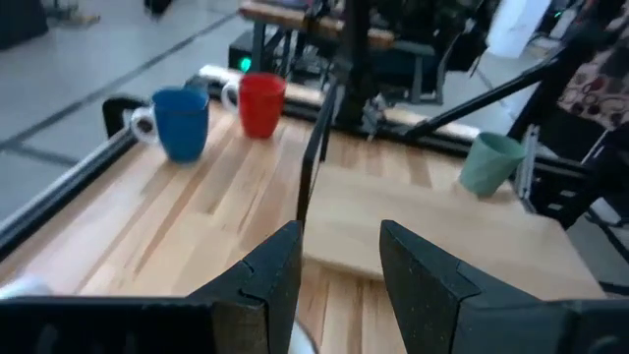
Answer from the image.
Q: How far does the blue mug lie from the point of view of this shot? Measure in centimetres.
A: 46.7 cm
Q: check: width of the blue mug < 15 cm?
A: yes
